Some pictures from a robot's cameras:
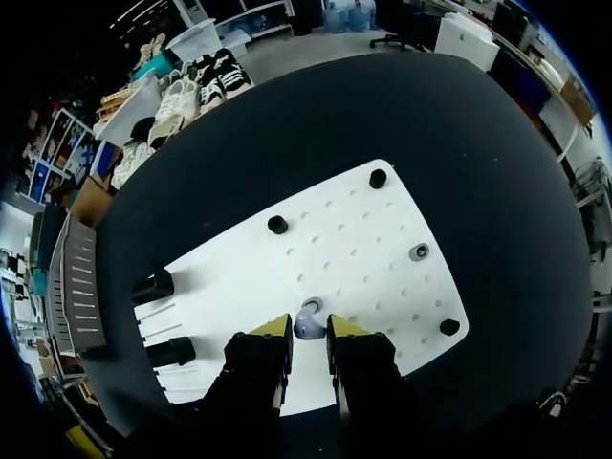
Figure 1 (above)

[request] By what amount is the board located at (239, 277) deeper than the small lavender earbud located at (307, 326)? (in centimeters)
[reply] 5.2 centimeters, approximately.
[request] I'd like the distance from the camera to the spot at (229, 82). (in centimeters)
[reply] Depth: 49.4 centimeters.
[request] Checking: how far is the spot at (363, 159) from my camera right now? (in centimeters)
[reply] The camera is 15.9 centimeters from the spot at (363, 159).
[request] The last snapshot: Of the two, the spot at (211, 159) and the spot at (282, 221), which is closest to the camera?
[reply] The spot at (282, 221), I think.
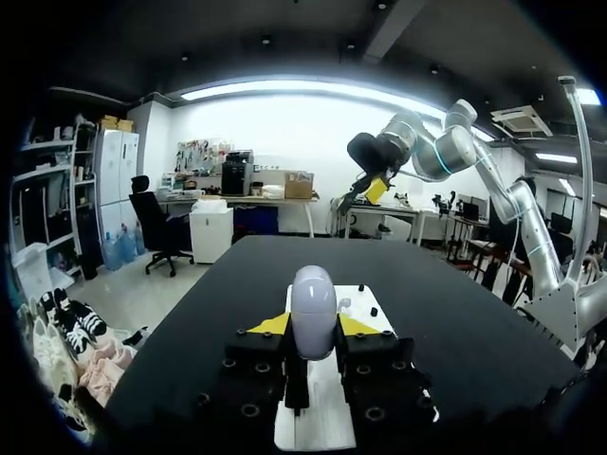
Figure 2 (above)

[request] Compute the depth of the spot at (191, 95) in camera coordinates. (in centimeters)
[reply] The spot at (191, 95) sits about 210.8 centimeters away.
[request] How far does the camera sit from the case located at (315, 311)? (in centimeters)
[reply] Somewhere near 9.1 centimeters.
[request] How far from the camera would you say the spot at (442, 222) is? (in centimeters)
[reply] 317.2 centimeters from the camera.
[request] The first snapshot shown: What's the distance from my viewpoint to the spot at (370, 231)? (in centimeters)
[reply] 13.7 centimeters.
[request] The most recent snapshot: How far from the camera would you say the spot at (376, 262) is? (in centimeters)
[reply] 54.4 centimeters.
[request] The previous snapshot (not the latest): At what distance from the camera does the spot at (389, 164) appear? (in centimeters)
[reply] 15.4 centimeters from the camera.
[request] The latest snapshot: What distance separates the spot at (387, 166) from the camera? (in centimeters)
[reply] It's about 35.9 centimeters away.
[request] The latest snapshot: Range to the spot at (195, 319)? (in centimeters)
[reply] 25.2 centimeters.
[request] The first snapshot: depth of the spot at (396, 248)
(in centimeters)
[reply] It's 13.2 centimeters away.
